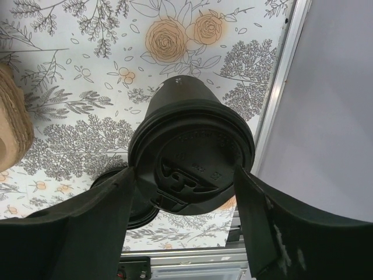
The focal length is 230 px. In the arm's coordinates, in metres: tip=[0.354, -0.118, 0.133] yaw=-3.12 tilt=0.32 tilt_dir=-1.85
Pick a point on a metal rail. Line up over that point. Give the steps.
Metal rail: at (280, 75)
Where the gripper would land: (183, 168)
Gap right in the picture ≈ 0.118 m
Gap up in the picture ≈ 0.022 m
Picture right, in the arm's axes = (cos(yaw), sin(yaw)) = (cos(-3.12), sin(-3.12)) = (-1.000, -0.022)
Picture up, in the arm's axes = (-sin(yaw), cos(yaw)) = (0.022, -1.000)
Move = gap right × picture right + gap up × picture up = 0.118 × (-1.000, -0.022) + 0.022 × (0.022, -1.000) = (-0.118, -0.025) m
Goal = tip + move = (0.354, -0.118) + (-0.118, -0.025) = (0.236, -0.143) m
Length of the move = √((-0.118)² + (-0.025)²) = 0.121 m
Lined up already (within 0.02 m)? 0.121 ≥ 0.02, so no
